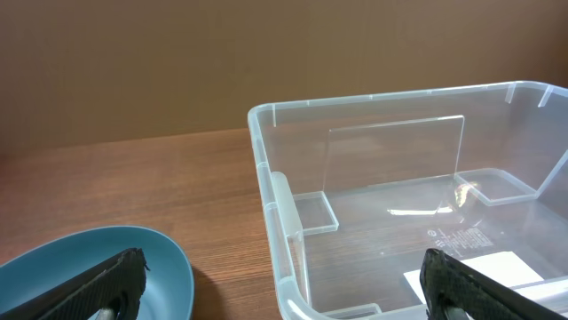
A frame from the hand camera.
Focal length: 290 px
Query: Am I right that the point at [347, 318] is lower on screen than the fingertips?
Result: Yes.
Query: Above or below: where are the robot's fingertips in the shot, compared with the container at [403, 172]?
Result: Below.
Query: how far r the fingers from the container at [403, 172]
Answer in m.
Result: 0.360 m.
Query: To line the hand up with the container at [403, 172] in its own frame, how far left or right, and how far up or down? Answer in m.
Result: Right: 0.169 m, down: 0.125 m.
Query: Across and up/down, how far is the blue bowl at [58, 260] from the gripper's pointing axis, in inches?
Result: Left: 8.8 in, down: 5.5 in.
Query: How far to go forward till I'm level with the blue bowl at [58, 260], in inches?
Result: 5.4 in.
